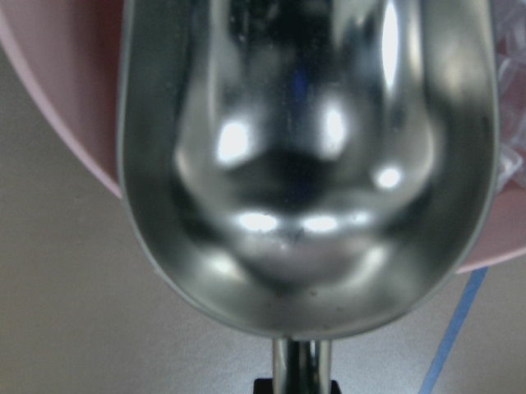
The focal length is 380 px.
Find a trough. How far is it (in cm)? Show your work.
Position in the image: (303, 163)
Edge pixels: (126, 196), (491, 196)
Size in the image = 491 - 126 = 365 px
True size: about 10.0 cm
Distance = focal length * true size / size in the image = 380 * 10.0 / 365 = 10.4 cm
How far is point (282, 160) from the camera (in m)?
0.097
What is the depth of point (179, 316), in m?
0.258
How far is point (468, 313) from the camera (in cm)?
27.2
